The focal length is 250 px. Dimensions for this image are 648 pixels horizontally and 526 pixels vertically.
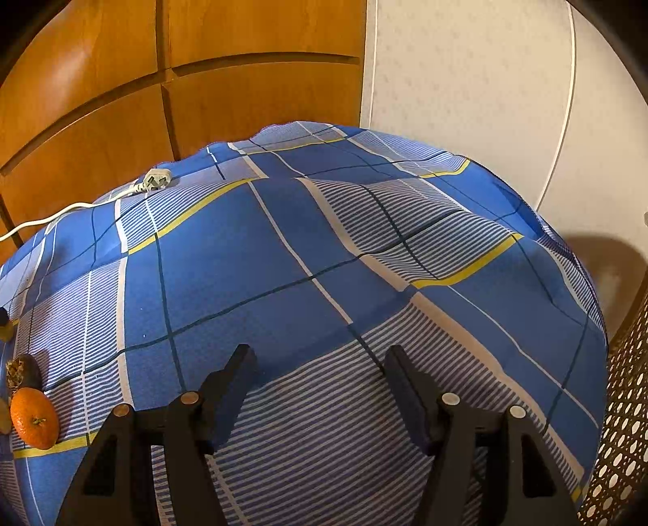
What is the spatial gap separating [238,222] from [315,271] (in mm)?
76

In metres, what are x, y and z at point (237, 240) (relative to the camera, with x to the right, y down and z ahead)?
(-0.062, -0.032, 0.181)

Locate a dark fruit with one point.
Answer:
[24, 370]

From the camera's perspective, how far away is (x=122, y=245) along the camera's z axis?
7.23 inches

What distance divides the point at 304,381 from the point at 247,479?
0.056m

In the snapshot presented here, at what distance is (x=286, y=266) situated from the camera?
0.167 m

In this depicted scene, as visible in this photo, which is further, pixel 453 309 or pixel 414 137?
pixel 414 137

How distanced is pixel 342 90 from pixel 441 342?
532 millimetres

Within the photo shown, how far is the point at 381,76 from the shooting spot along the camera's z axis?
14.83 inches

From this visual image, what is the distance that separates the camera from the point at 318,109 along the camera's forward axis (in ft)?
1.379

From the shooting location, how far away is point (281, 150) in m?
0.326

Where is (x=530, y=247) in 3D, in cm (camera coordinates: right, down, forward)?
(18.9, -3.1, 16.1)

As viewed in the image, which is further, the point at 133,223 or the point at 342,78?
the point at 342,78

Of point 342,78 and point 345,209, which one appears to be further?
point 342,78

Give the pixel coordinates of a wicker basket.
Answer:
(624, 425)

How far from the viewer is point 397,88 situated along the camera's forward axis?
0.367m

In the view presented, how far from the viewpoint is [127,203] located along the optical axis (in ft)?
0.631

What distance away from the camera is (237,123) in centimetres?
35.8

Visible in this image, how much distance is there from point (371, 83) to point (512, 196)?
382 millimetres
